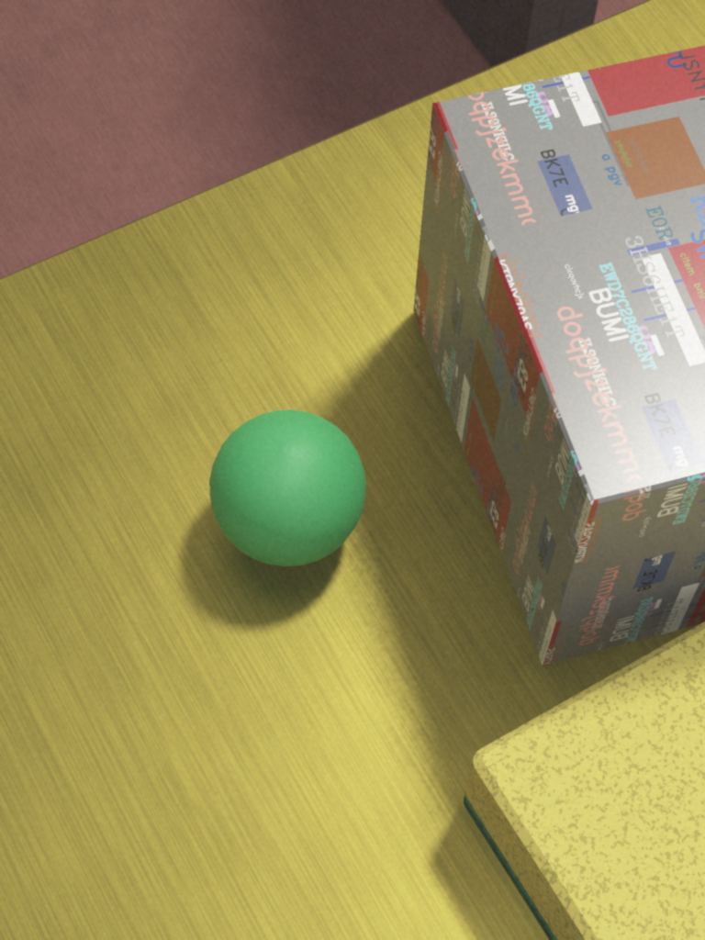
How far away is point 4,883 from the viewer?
417mm

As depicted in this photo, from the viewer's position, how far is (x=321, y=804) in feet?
1.403

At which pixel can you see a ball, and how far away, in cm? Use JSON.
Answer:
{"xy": [287, 487], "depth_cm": 42.7}

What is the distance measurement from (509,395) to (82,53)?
1303mm

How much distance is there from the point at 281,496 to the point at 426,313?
8.2 centimetres

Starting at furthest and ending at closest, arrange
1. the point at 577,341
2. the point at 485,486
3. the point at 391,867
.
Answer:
1. the point at 485,486
2. the point at 391,867
3. the point at 577,341

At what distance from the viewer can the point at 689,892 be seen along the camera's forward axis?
387mm

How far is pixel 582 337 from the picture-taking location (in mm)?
387

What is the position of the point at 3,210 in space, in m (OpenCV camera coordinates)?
(-0.307, -0.228, 1.541)

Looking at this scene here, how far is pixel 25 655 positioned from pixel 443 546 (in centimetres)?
11.2

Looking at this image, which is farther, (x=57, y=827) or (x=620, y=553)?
(x=57, y=827)

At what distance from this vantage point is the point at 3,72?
1.616 metres

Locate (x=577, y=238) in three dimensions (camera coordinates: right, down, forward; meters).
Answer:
(0.051, -0.053, 0.400)

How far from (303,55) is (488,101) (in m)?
1.254

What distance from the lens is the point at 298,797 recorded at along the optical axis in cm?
42.8

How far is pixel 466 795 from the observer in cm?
42.1

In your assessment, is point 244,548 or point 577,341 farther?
point 244,548

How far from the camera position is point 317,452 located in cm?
43.1
